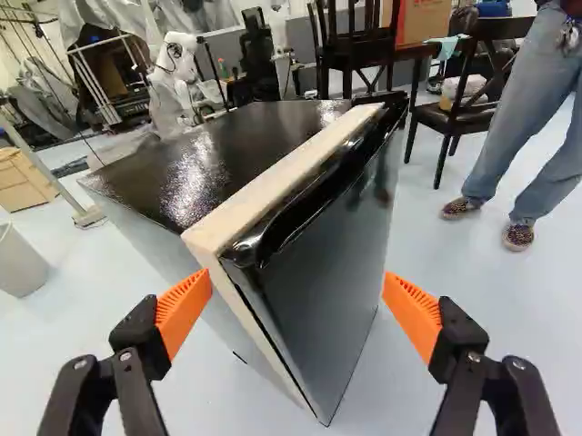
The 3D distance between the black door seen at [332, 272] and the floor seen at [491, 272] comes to 109 cm.
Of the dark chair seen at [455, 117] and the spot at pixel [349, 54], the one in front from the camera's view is the dark chair seen at [455, 117].
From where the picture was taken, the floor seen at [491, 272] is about 99 cm away.
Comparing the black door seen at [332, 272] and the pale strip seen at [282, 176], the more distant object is the black door.
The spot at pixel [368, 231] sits 42 cm from the camera.
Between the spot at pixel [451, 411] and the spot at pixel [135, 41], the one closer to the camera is the spot at pixel [451, 411].
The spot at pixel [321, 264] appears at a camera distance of 27 cm.
